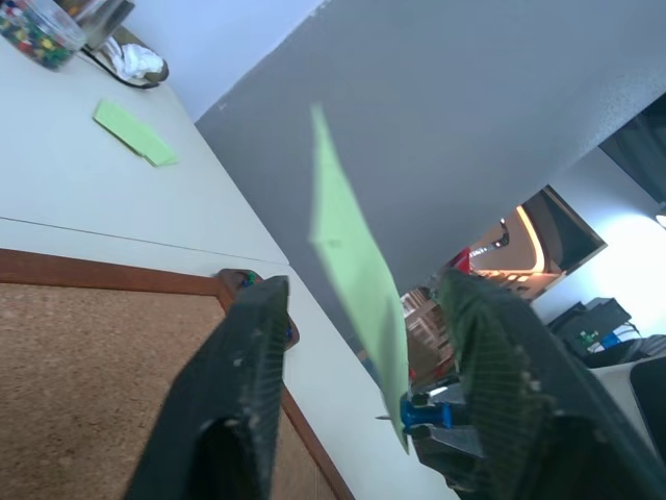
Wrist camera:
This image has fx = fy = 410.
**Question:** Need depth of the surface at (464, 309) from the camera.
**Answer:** 84 mm

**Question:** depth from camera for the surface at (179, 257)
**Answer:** 340 mm

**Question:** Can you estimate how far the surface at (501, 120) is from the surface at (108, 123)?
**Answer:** 718 mm

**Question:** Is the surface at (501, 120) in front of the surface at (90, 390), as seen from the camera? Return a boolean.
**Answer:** false

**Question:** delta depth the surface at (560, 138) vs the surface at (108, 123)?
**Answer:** 432 mm

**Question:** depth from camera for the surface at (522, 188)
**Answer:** 840 mm

